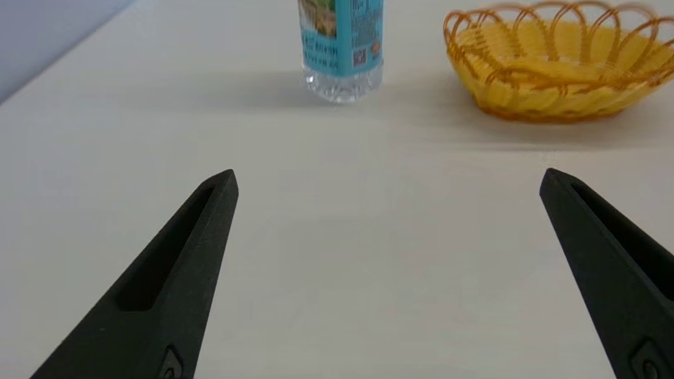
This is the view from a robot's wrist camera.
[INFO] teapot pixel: No teapot in view
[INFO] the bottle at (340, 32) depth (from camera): 29.0 centimeters
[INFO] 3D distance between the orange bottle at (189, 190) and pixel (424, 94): Not in frame
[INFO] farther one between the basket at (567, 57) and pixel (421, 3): Pixel (421, 3)
